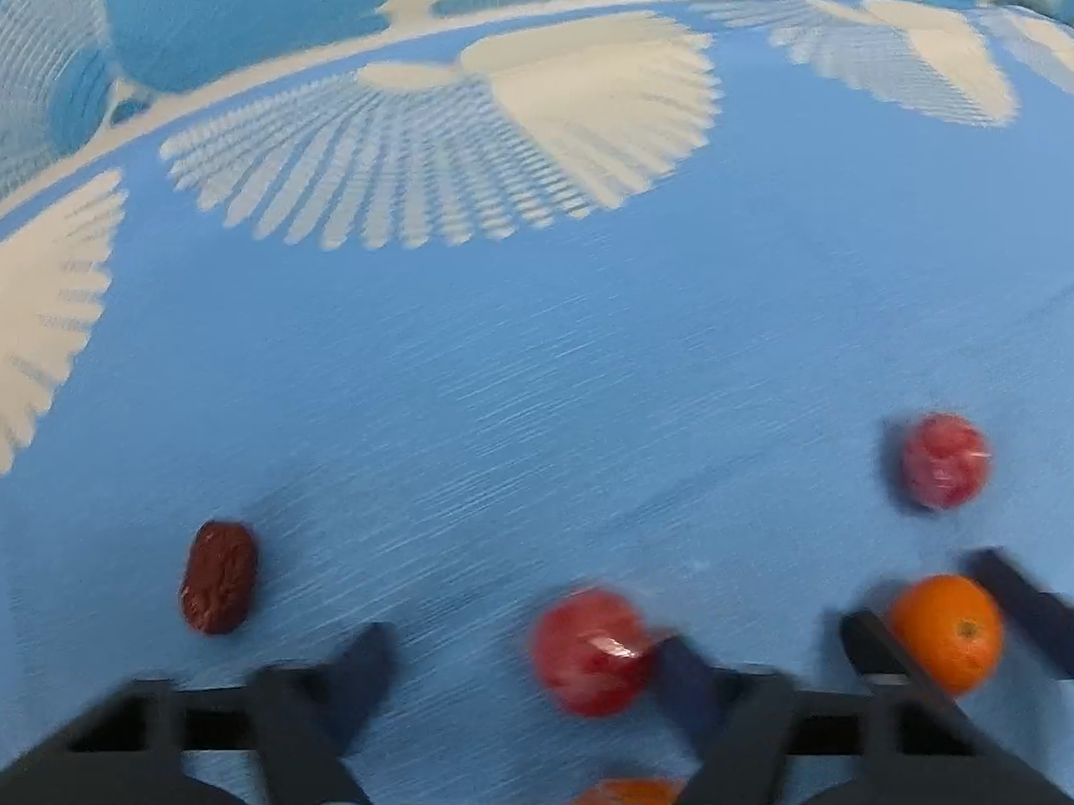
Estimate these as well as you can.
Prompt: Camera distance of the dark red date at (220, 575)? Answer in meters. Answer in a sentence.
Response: The camera sees the dark red date at (220, 575) at a depth of 0.151 m.

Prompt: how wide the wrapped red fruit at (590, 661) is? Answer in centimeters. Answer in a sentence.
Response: The real-world width of the wrapped red fruit at (590, 661) is close to 2.8 cm.

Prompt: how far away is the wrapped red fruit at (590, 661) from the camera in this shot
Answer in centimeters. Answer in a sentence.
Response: In camera coordinates, the wrapped red fruit at (590, 661) has a depth of 13.7 cm.

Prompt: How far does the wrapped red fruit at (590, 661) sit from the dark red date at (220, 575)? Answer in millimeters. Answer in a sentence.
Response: A string stretched from the dark red date at (220, 575) to the wrapped red fruit at (590, 661) would measure 99 mm.

